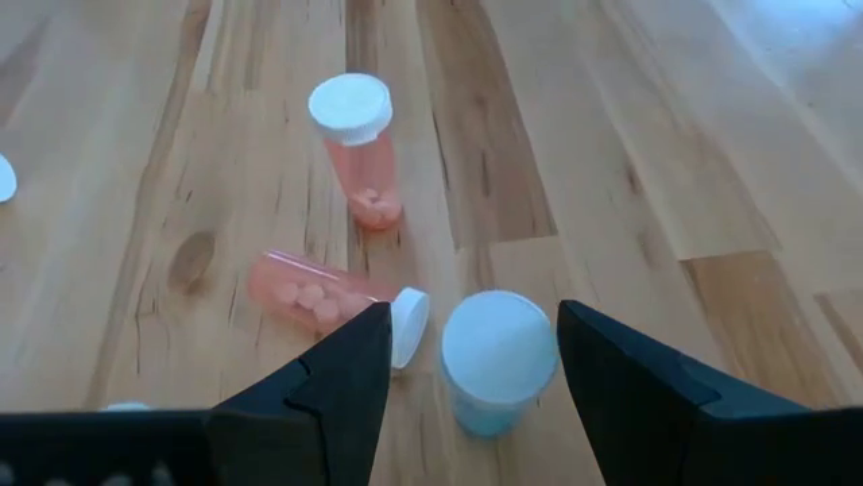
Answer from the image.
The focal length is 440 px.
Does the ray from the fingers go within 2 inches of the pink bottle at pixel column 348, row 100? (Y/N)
N
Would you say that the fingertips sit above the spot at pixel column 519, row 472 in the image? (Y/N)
Y.
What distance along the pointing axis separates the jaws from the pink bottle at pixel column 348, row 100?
5.0 centimeters more.
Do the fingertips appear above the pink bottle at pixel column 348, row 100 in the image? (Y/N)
N.
